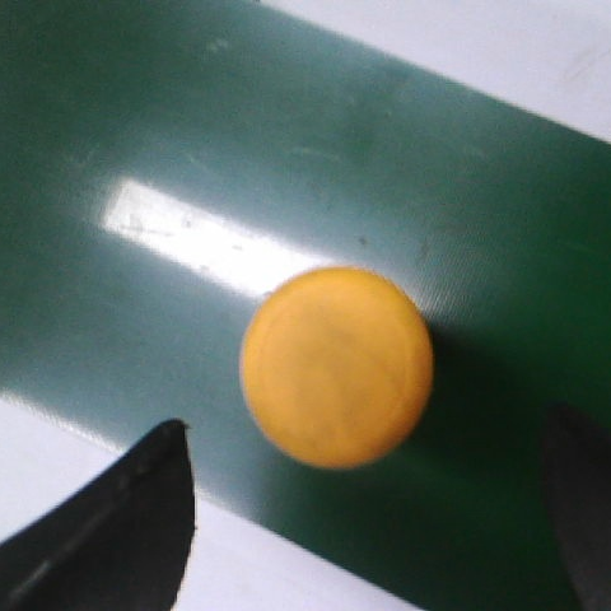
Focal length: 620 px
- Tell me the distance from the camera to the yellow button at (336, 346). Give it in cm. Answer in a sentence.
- The camera is 12.0 cm from the yellow button at (336, 346).
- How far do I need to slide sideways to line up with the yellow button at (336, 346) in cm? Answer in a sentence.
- My estimate is 0.7 cm to the left.
